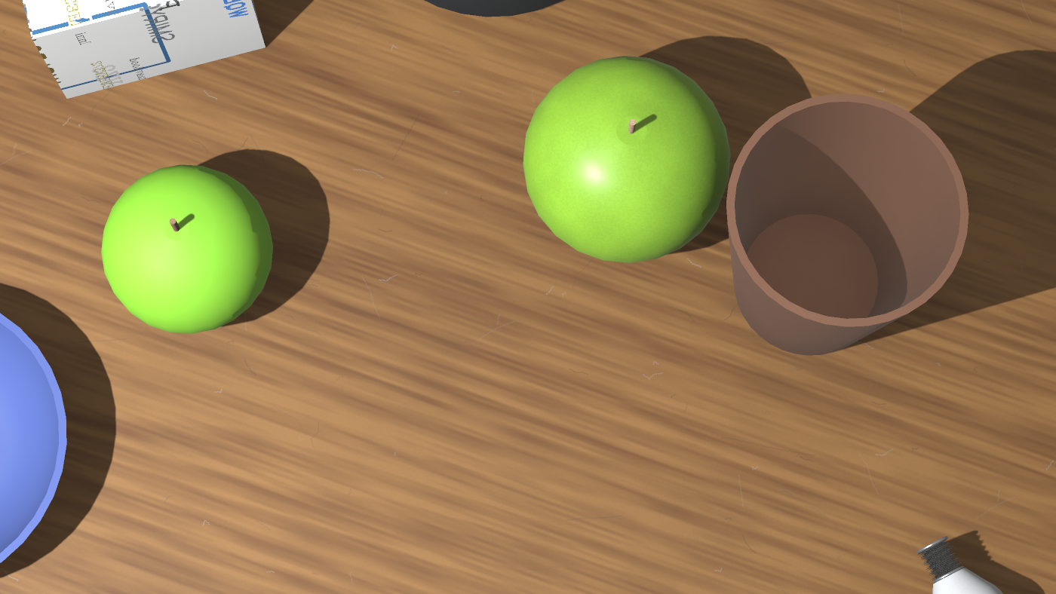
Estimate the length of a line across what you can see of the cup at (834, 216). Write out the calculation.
Actual size ≈ 9.0 cm
Edges: (732, 272), (950, 154)
Apparent size = √((950 - 732)² + (272 - 154)²) = 248 px
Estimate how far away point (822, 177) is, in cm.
88.9
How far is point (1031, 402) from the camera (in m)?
0.909
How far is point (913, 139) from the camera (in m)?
0.832
